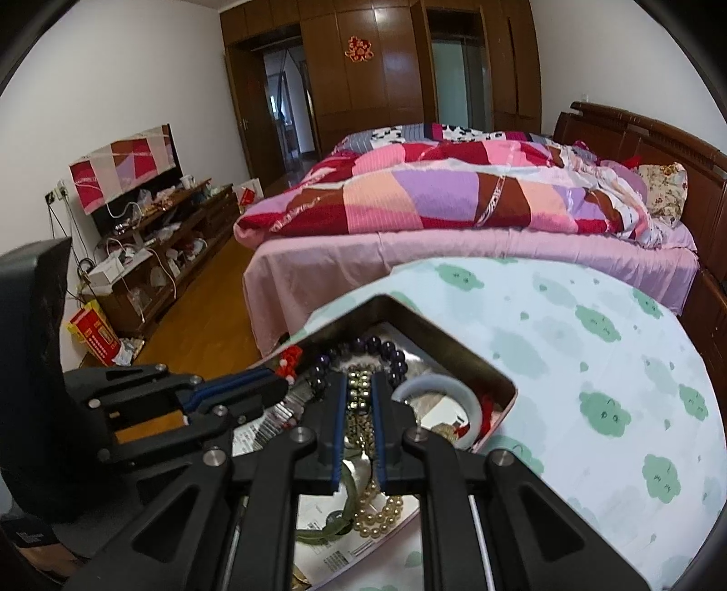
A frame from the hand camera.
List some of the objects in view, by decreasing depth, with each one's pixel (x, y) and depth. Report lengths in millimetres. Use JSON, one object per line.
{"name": "wooden tv stand", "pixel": [133, 307], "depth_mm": 1140}
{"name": "colorful patchwork quilt", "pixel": [410, 177], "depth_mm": 744}
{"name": "dark bead bracelet", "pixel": [397, 368], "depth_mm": 222}
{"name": "white jade bangle", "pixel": [459, 392], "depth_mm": 204}
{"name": "pearl necklace", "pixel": [393, 518], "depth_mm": 141}
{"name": "green strap", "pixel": [332, 530], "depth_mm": 132}

